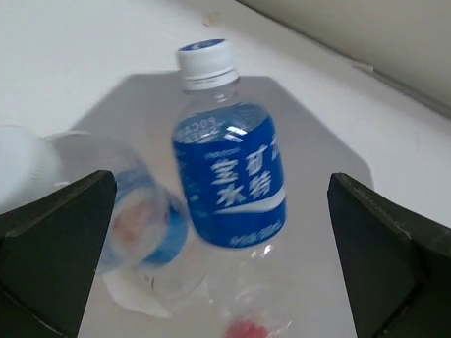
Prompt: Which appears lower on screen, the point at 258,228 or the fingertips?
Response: the point at 258,228

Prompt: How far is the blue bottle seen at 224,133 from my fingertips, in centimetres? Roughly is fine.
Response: approximately 8 centimetres

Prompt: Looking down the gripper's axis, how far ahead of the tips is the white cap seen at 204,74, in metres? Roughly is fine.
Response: approximately 0.09 metres

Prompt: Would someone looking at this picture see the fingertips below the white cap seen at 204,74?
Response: yes

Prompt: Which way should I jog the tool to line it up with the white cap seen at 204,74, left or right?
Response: left

